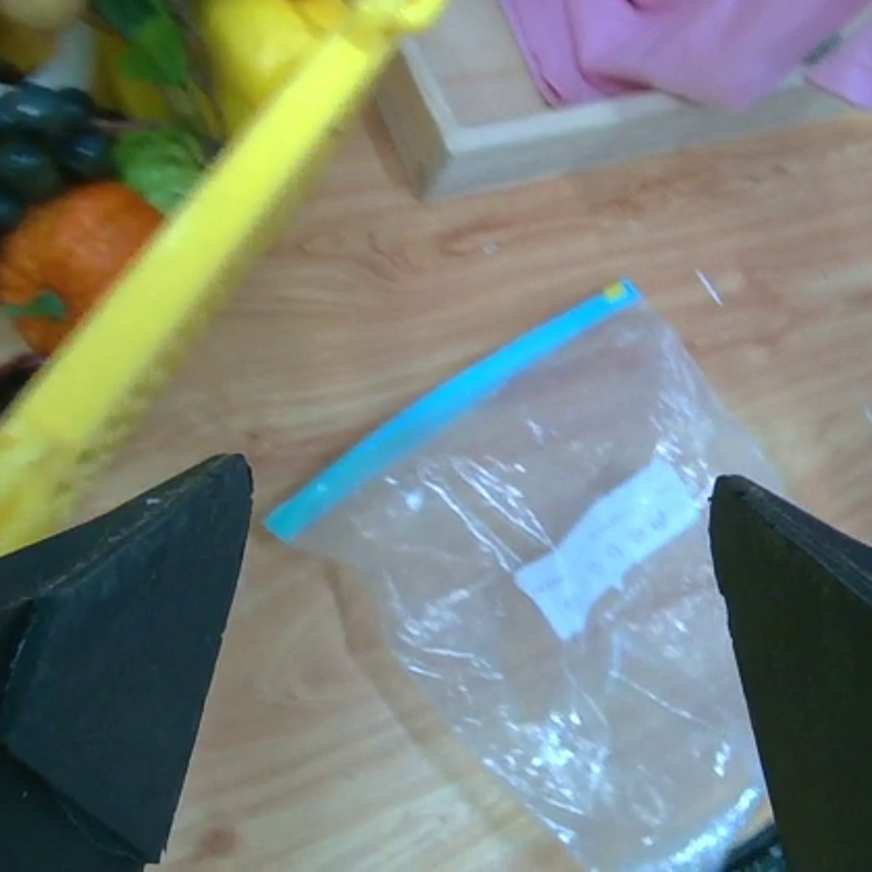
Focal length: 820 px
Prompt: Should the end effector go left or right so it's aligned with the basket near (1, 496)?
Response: Going by the photo, left.

